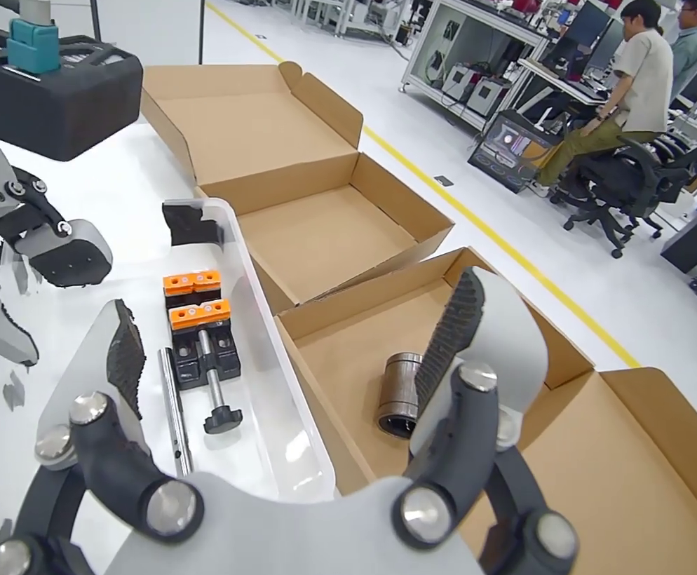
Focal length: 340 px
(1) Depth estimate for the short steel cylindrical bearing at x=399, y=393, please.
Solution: Looks like 33.1 cm.
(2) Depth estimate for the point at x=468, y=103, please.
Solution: Looks like 312.0 cm.
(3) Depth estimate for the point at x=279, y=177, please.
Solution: Looks like 49.1 cm.
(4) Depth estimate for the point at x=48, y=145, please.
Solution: Looks like 11.3 cm.
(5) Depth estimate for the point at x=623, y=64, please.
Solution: Looks like 209.5 cm.
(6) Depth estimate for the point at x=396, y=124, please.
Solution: Looks like 285.6 cm.
